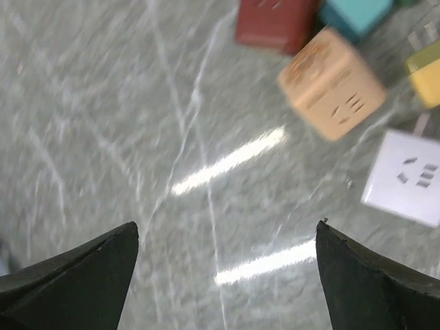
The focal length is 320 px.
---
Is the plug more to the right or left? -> Right
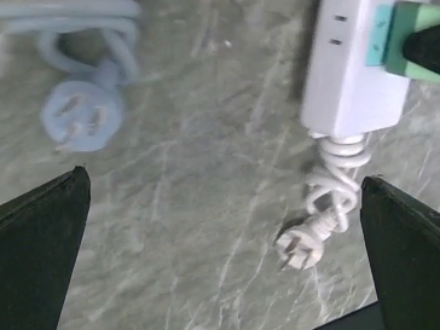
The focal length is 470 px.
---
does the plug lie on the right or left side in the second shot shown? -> Left
